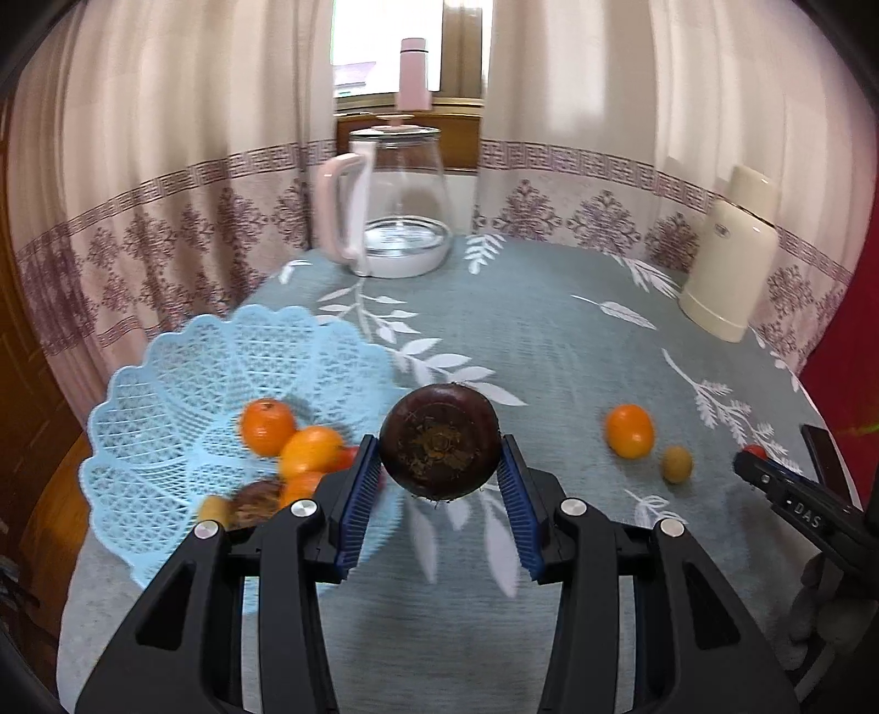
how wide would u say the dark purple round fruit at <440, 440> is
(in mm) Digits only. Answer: 42
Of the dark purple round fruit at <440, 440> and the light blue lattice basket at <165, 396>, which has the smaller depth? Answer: dark purple round fruit
